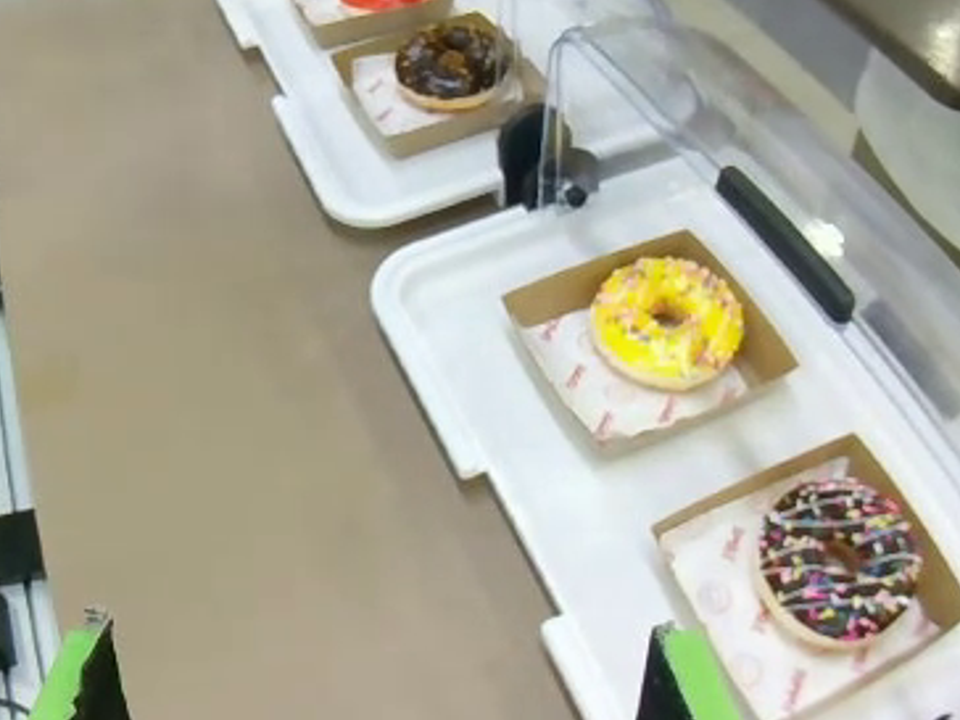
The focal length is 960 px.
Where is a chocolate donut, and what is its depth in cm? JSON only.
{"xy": [452, 69], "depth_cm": 75.0}
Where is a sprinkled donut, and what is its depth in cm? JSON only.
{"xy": [840, 544], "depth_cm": 45.2}
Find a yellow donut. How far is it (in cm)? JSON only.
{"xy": [663, 320], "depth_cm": 57.2}
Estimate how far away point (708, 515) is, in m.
0.502
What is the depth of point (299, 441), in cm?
59.3
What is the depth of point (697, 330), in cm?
55.4
